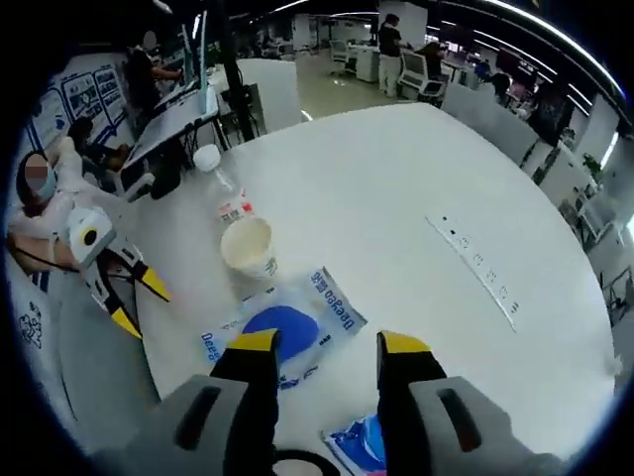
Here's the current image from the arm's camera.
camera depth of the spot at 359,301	27.8 cm
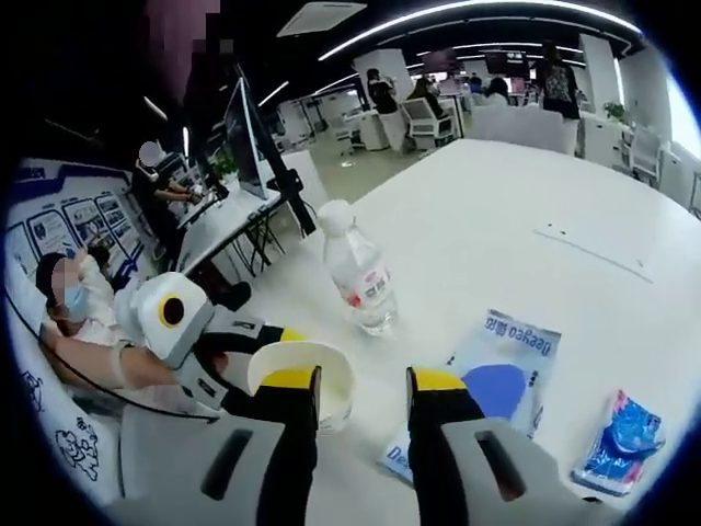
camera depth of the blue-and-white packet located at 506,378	18.3 cm
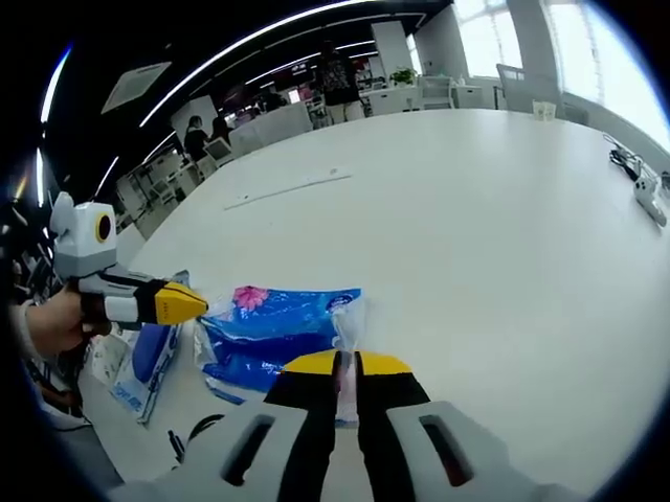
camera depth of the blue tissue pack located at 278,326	14.2 cm
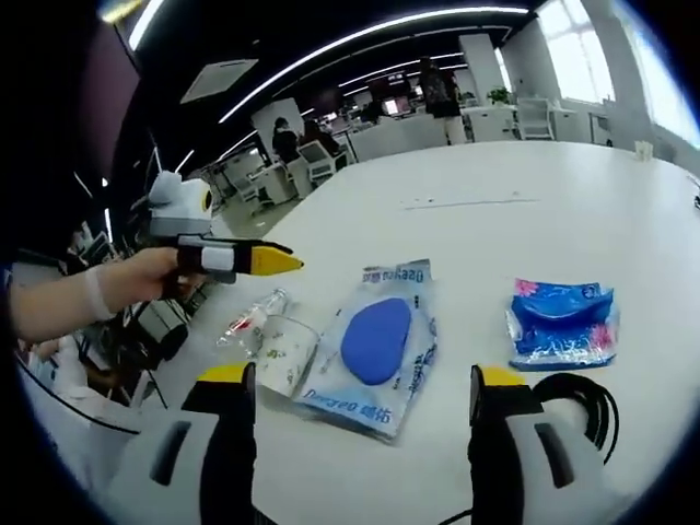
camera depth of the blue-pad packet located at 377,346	23.4 cm
